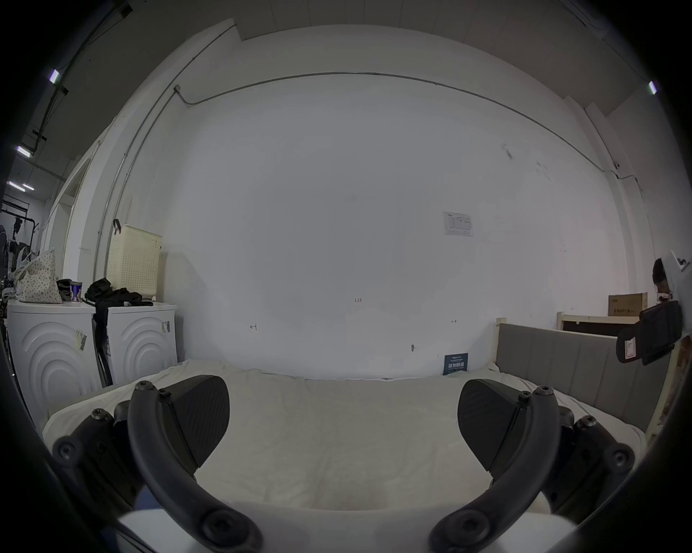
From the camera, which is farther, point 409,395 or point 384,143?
point 384,143

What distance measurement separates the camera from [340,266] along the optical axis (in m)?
1.208

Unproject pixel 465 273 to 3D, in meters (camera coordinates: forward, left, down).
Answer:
(1.186, -0.767, -0.027)

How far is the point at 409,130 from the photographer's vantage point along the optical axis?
1292mm

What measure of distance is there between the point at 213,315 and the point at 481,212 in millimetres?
2010

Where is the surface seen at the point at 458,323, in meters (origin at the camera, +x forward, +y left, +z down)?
(1.156, -0.713, 0.291)

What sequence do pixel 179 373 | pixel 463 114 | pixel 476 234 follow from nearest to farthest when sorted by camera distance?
pixel 179 373 → pixel 476 234 → pixel 463 114

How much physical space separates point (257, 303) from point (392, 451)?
1072mm

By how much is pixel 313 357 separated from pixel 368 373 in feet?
1.122

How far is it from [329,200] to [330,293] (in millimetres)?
588

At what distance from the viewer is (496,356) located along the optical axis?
101.9 cm

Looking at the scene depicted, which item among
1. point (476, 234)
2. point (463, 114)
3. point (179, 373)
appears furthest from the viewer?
point (463, 114)

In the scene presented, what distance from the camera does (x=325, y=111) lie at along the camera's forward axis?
1323mm

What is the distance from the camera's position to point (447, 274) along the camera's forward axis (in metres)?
1.188

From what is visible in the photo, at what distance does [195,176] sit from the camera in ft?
4.314

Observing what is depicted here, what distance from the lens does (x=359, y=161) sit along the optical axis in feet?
4.164

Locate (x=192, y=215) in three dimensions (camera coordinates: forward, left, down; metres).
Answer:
(1.279, 1.220, -0.490)

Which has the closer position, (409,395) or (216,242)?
(409,395)

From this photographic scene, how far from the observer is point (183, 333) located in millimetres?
1189

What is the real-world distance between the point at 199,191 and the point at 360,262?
4.640 ft

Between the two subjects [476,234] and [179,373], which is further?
[476,234]

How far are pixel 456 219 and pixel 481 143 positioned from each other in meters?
0.890

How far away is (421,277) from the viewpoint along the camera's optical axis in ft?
3.907
